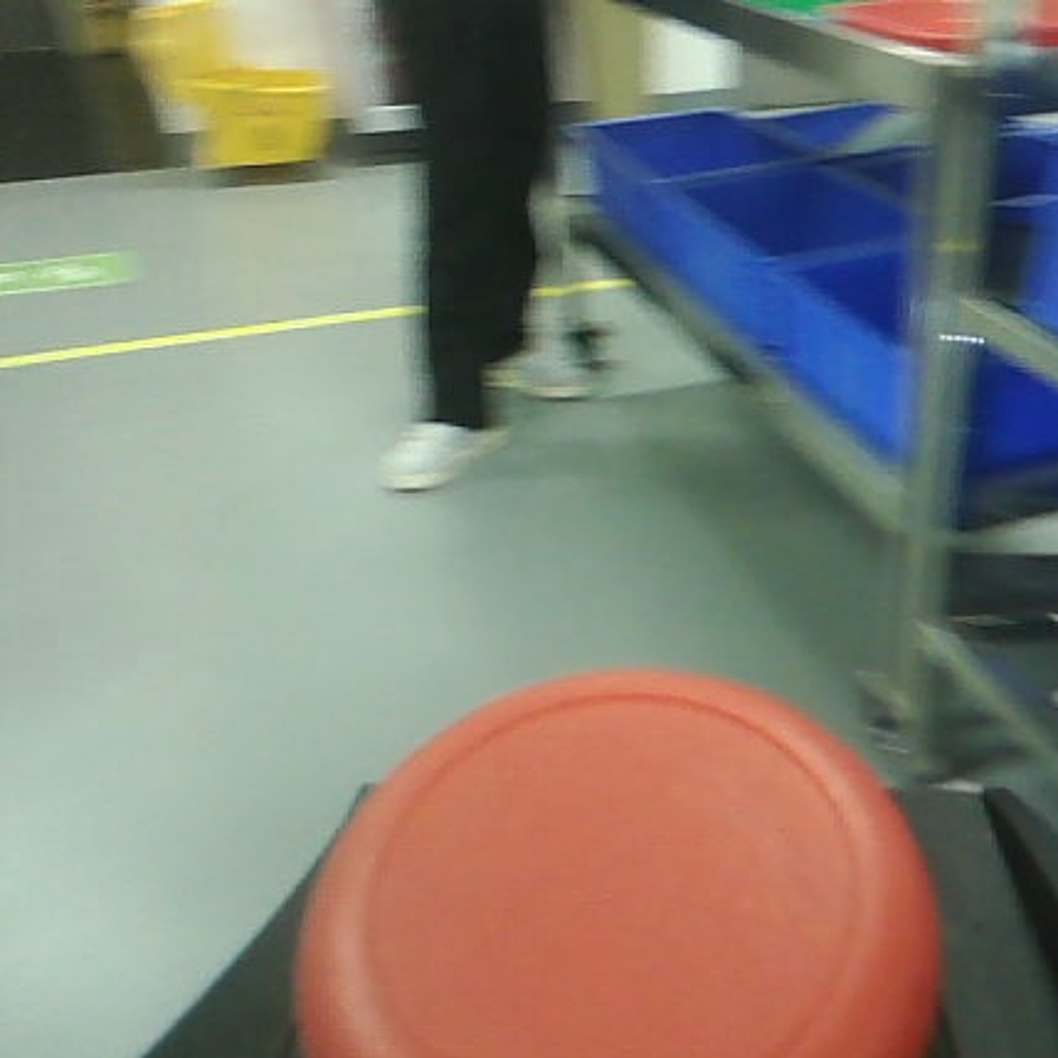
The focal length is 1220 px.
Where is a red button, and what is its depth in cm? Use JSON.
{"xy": [620, 926], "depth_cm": 7.5}
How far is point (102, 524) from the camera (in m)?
2.09
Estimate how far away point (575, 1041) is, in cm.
7.0
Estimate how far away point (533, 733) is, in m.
0.09
